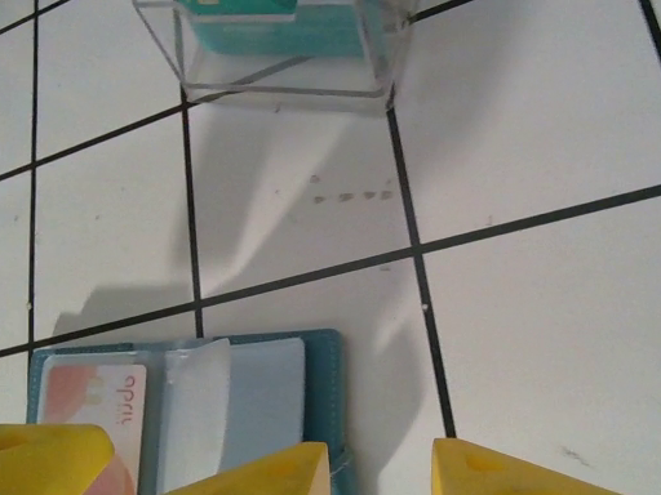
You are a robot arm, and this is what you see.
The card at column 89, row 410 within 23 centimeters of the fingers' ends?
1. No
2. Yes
2

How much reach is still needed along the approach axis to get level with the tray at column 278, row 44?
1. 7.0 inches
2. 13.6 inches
1

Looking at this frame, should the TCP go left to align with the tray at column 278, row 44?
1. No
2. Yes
2

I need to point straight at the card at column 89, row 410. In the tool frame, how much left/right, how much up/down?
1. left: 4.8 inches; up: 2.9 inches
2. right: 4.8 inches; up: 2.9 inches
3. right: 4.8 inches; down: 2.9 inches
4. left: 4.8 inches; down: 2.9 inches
4

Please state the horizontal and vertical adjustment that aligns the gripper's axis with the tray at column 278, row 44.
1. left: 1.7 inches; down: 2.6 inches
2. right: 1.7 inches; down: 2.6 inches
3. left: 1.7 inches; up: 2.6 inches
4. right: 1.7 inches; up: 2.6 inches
3

